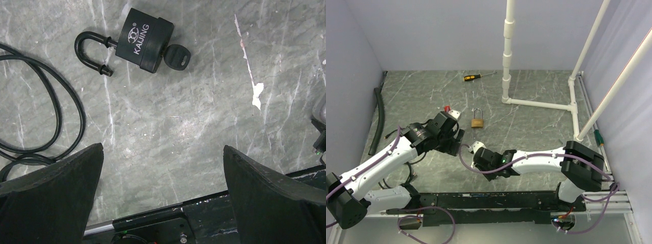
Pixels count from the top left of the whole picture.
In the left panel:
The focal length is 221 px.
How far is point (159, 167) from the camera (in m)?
0.310
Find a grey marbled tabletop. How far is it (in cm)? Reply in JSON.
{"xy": [185, 117], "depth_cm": 28.3}
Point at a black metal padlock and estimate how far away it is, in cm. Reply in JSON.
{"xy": [143, 38], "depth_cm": 23.0}
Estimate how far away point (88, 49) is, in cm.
26.3
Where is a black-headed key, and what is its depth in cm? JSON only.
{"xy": [176, 57], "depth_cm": 24.0}
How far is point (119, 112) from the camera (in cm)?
28.7
